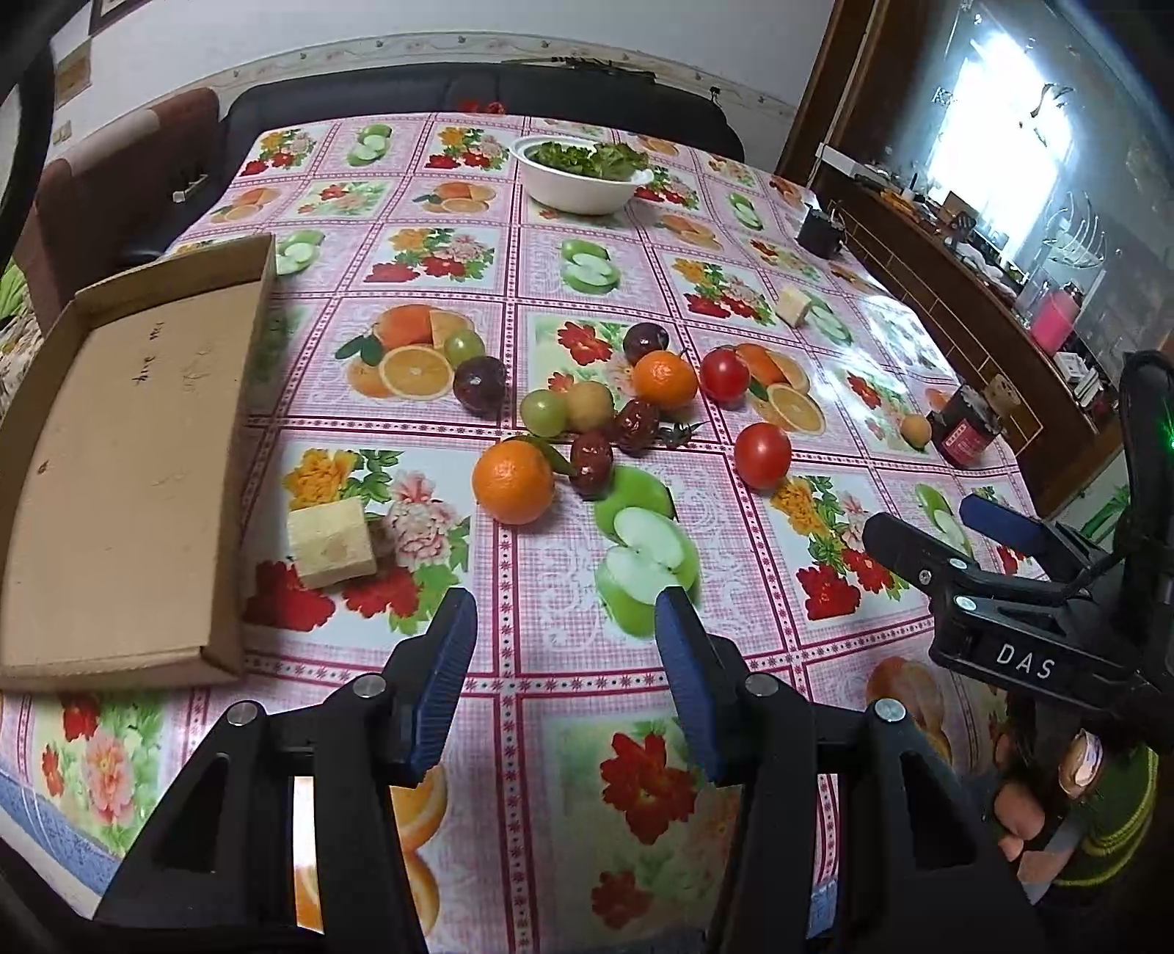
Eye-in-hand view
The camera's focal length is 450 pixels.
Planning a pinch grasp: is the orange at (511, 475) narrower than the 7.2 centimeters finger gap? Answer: yes
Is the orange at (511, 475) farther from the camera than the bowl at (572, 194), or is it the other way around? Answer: bowl
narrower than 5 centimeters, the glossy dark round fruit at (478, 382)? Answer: yes
